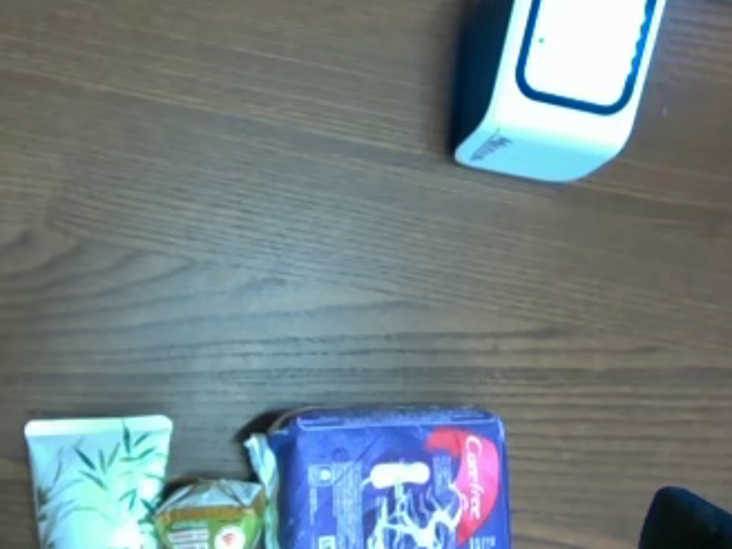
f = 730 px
- Which is the more faraway one, the spot at pixel (x=41, y=237) or the spot at pixel (x=458, y=143)?
= spot at pixel (x=458, y=143)
- How far apart, point to point, are the spot at pixel (x=114, y=447) and the spot at pixel (x=99, y=320)? (in mm) Just the number.
= 71
- How much distance separates the camera from the spot at pixel (x=224, y=318)? (in mm) Just the number.
= 411
- What's the depth of the spot at pixel (x=114, y=447) in this frame? (in mm) Just the number.
= 365
- From this vantage point, how far off is the spot at pixel (x=23, y=197)? (in mm) Just the number.
= 380
- Give me the range from the camera to the spot at pixel (x=503, y=525). (in mm) Just the number.
= 395
